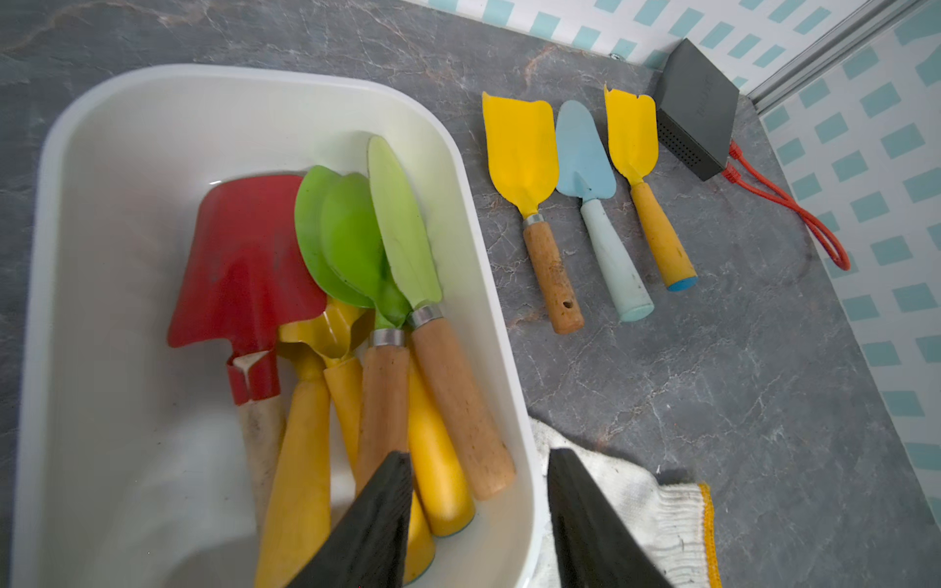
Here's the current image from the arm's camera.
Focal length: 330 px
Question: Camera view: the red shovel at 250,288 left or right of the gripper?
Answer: left

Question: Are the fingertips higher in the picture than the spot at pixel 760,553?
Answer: yes

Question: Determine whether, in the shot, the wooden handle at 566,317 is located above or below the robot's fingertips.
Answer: above

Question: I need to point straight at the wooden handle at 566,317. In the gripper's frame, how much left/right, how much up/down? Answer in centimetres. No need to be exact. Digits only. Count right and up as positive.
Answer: [6, -3]

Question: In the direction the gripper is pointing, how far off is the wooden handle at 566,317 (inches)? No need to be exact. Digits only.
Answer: 5

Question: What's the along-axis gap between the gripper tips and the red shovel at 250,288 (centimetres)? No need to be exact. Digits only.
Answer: 8

